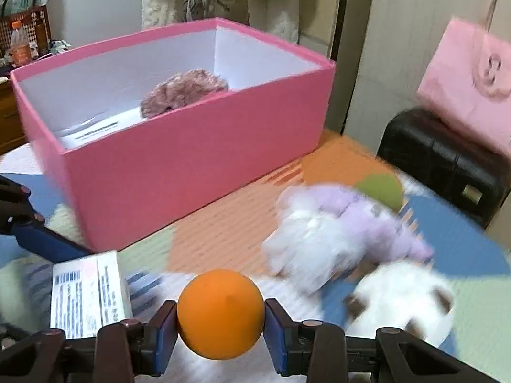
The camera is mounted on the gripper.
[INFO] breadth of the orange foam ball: 32 mm
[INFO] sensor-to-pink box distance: 252 mm
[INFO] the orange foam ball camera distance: 122 mm
